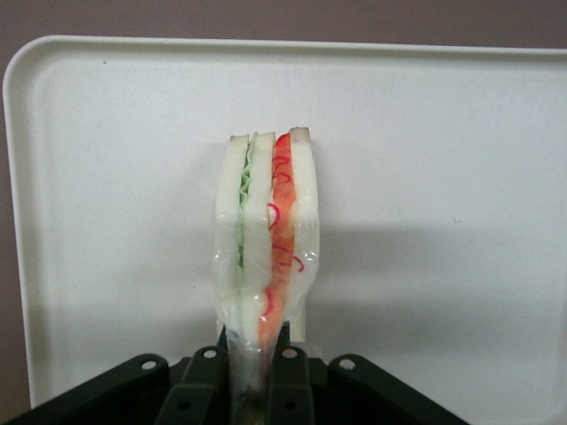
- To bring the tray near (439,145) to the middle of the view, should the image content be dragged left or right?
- Left
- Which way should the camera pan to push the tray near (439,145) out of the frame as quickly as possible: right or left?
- Left
